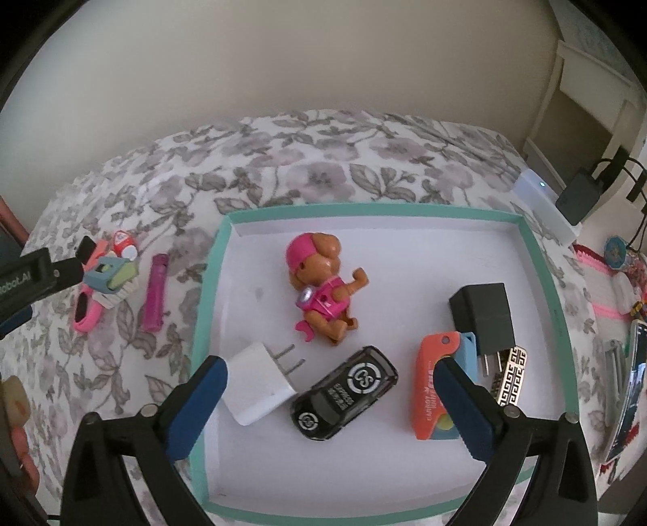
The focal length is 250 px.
Is the white plug at (259, 382) further away from the camera than the tray at (210, 300)? Yes or no?
No
So how far away from us is the toy dog at (320, 283) in this picture? Use centimetres. Just the number.
16.8
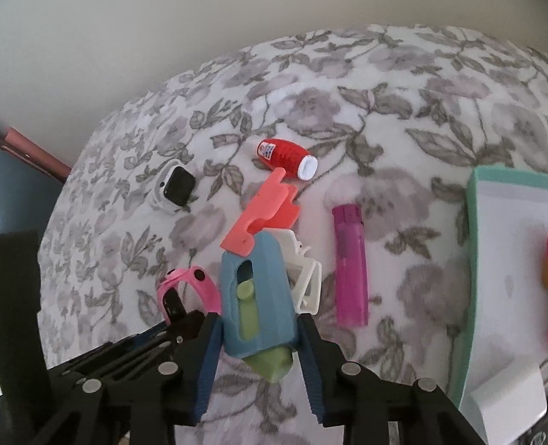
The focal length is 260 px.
Is the spot at (273, 149) further away from the camera than the blue toy at (251, 288)? Yes or no?
Yes
So how far away from us is the spot at (353, 287) in this picture? Use centimetres. Just the number.
14.8
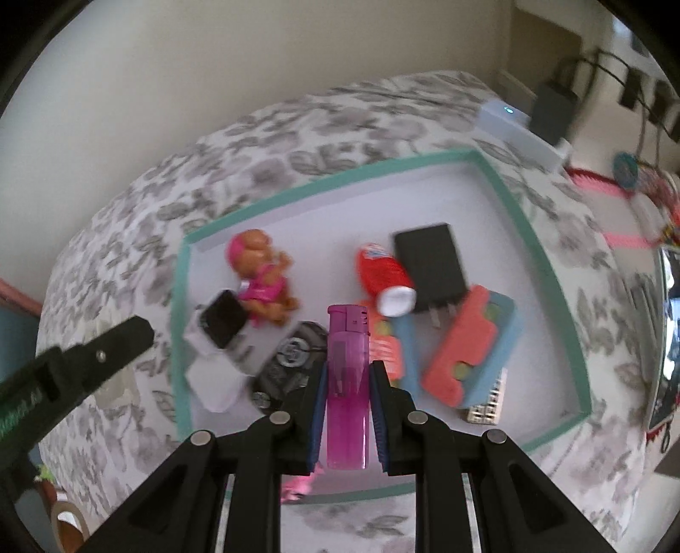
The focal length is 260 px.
So how far away from us is the red tube at (383, 272) in this picture? Use centimetres. Just the number.
14.8
